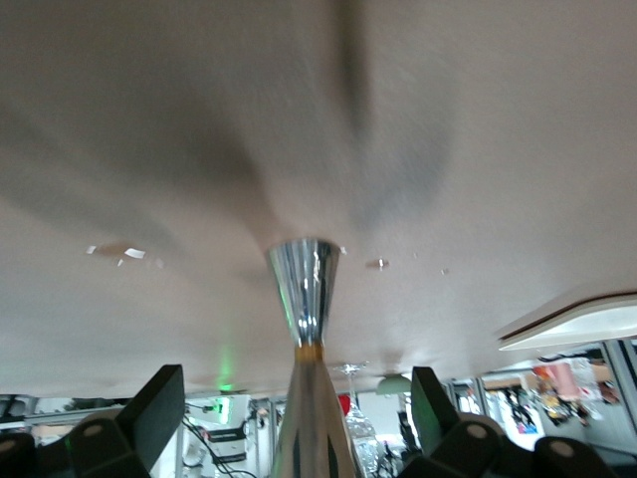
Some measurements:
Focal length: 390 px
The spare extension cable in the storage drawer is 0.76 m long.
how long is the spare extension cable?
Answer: It's 0.76 m long.
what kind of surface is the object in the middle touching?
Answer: a plain, pale surface
The jigger at (304, 289) — how much sideways and how much up or down to line up?
Answer: right 0.2 cm; up 3.7 cm
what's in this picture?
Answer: A shiny metal jigger sits between two black gripper fingers against a pale surface, with a cluttered room blurred in the background.
From the tips of the fingers, how far forward along the approach axis is the jigger at (304, 289)?
Answer: 3.1 cm
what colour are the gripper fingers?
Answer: They're black.
